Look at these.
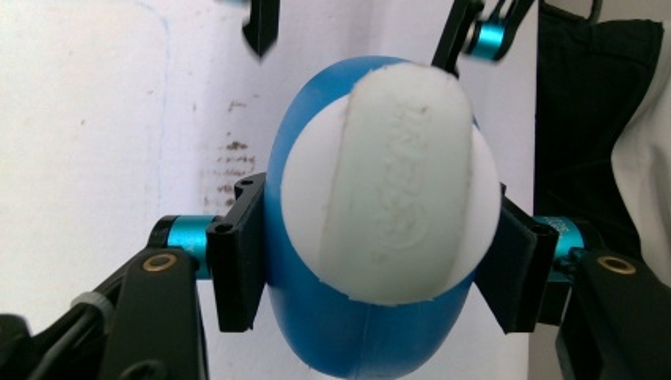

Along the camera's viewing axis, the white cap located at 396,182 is 6.2 cm out.
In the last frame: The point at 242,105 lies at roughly 27.7 cm from the camera.
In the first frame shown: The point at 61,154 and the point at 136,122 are 6.8 cm apart.
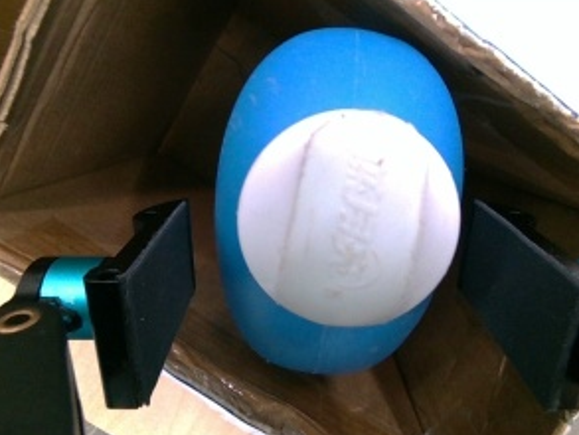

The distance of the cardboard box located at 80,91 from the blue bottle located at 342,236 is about 8.8 cm.
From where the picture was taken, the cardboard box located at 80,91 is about 12.3 cm away.
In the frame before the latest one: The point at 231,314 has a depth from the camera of 8.1 cm.
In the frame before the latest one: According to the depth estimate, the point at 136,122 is 27.8 cm from the camera.
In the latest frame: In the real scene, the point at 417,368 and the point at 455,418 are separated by 3.0 cm, point to point.
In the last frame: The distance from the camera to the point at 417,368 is 16.7 cm.
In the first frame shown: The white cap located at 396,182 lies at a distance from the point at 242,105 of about 24.0 cm.
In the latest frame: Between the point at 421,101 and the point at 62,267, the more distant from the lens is the point at 421,101.
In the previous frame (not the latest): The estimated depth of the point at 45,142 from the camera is 27.9 cm.
